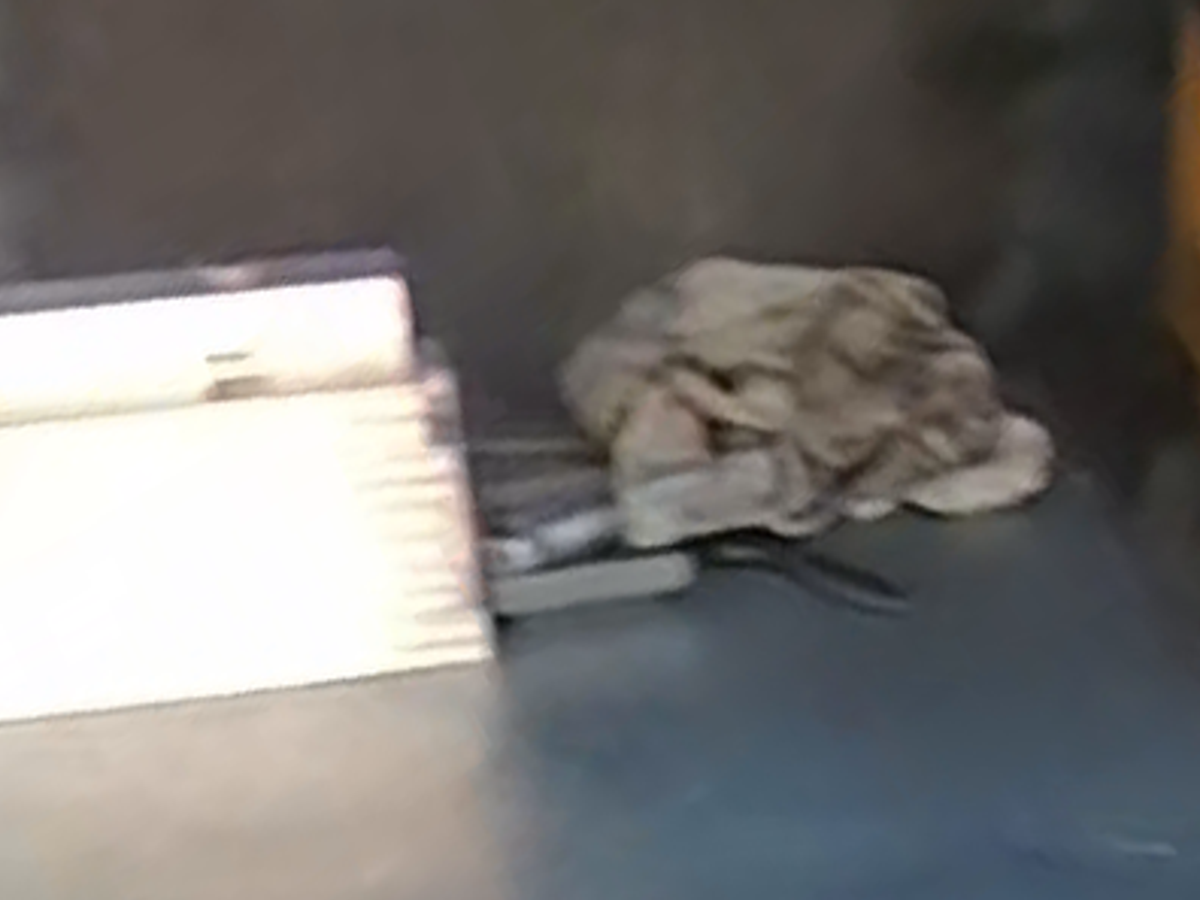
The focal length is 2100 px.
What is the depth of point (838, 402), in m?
1.069
